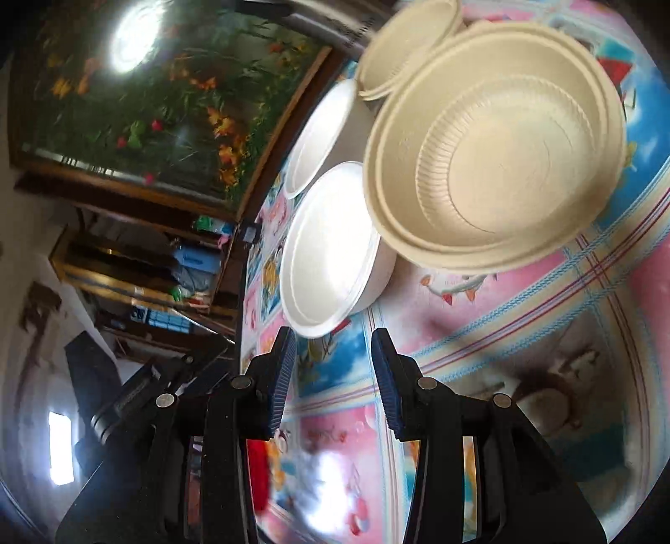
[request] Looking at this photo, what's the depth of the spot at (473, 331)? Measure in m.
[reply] It's about 0.112 m away.
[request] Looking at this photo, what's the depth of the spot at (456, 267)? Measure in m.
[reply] It's about 0.082 m away.
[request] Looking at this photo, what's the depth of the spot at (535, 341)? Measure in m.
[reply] It's about 0.082 m away.
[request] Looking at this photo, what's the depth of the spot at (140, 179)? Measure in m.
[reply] It's about 1.173 m away.
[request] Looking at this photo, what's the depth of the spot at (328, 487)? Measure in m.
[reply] It's about 0.166 m away.
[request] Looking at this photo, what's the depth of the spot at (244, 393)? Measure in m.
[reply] It's about 0.073 m away.
